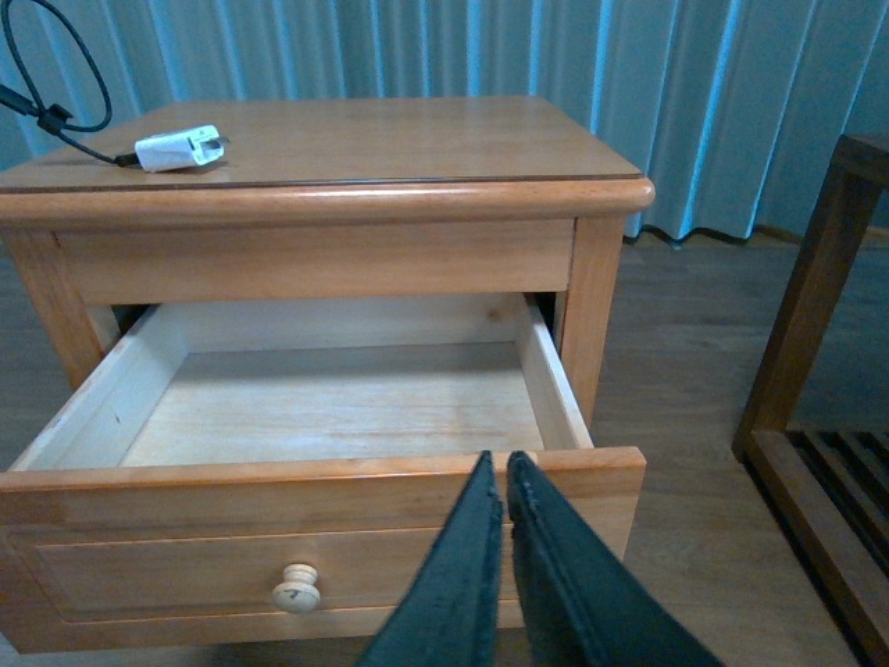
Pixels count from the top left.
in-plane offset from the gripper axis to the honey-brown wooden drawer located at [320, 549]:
left: 8 cm, down: 18 cm
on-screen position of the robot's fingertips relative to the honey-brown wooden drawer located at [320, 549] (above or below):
above
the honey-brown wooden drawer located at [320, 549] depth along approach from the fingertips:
13 cm
